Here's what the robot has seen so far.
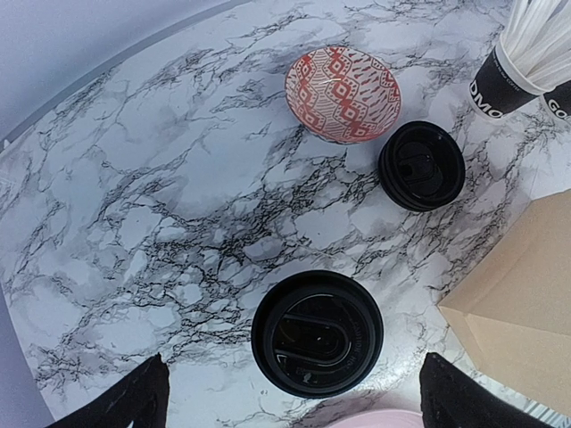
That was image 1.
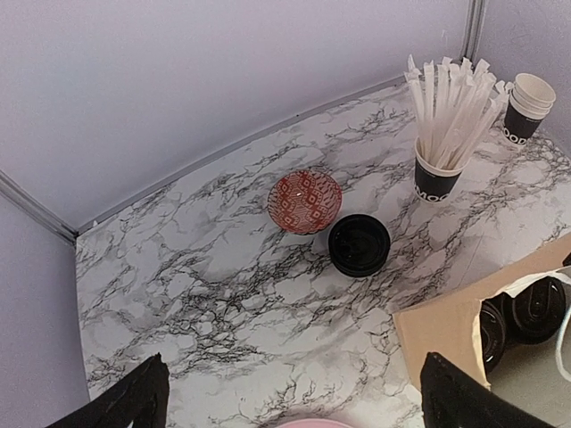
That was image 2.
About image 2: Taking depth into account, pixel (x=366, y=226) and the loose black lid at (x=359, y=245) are 0.03m apart.
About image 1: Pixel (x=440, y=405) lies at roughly 0.08m from the camera.
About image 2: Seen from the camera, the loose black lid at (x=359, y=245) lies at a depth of 0.44m.
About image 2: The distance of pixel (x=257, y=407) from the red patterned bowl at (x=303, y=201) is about 0.34m.
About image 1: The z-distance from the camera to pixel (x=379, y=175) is 0.30m.
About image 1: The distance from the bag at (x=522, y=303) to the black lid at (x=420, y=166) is 0.17m.
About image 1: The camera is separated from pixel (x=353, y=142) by 0.28m.
